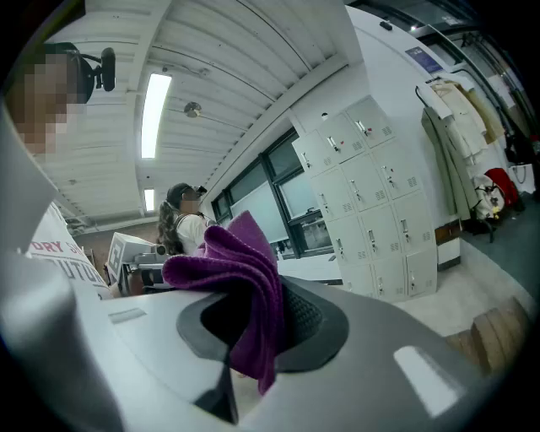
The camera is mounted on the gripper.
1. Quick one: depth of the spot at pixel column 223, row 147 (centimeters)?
241 centimeters from the camera.
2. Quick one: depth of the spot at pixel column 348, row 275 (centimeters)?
109 centimeters from the camera.
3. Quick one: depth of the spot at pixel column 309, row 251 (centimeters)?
232 centimeters from the camera.
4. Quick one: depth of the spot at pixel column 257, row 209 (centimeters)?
297 centimeters from the camera.
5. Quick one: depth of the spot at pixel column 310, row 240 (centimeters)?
228 centimeters from the camera.
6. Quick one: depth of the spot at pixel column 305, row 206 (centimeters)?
222 centimeters from the camera.
